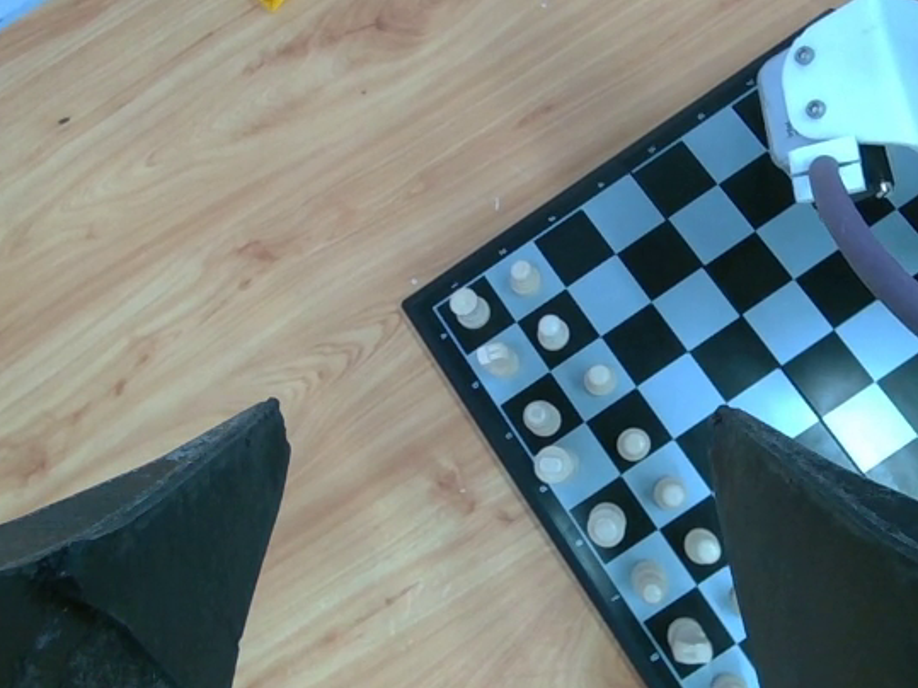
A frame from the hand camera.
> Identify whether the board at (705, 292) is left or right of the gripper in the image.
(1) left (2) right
(2)
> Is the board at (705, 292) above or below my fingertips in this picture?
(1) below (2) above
(2)
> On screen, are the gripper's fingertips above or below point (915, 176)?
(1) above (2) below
(2)
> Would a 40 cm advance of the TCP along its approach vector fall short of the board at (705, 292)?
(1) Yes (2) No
(2)
